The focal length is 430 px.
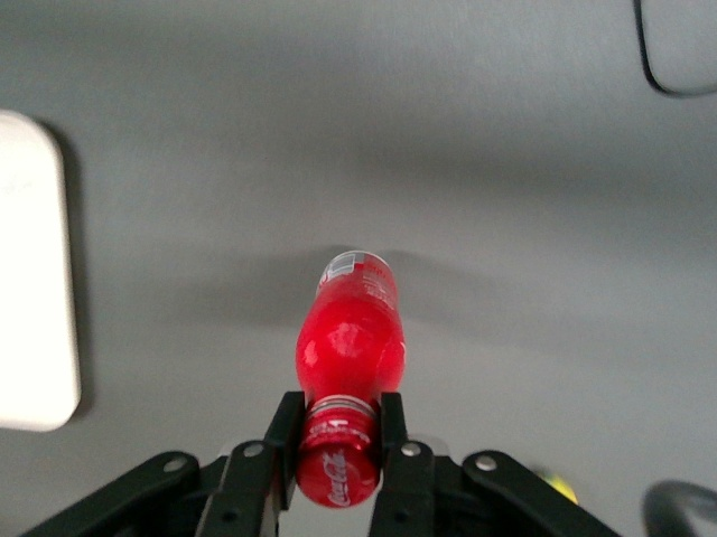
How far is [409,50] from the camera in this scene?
298 mm

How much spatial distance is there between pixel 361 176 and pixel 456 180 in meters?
0.07

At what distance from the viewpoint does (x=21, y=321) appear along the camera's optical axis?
35.7 cm

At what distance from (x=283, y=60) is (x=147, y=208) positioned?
0.500 feet

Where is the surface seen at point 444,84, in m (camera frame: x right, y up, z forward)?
(0.057, 0.130, 0.303)

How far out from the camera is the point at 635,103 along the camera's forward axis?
0.30 m

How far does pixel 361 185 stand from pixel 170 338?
0.670 ft

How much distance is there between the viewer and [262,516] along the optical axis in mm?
91

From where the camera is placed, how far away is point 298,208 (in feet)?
1.08

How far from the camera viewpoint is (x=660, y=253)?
33.2cm

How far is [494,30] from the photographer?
0.29 m

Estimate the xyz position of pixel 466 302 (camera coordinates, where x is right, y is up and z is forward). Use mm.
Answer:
(82, -27, 346)

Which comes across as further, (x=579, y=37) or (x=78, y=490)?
(x=78, y=490)

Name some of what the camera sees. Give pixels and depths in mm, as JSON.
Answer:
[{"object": "tray", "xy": [33, 281], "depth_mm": 347}, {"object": "bottle", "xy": [350, 336], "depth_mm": 175}]

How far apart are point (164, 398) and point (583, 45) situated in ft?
1.41

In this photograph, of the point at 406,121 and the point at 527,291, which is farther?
the point at 527,291

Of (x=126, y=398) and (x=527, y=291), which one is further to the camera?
(x=126, y=398)

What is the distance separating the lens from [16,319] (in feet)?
1.17
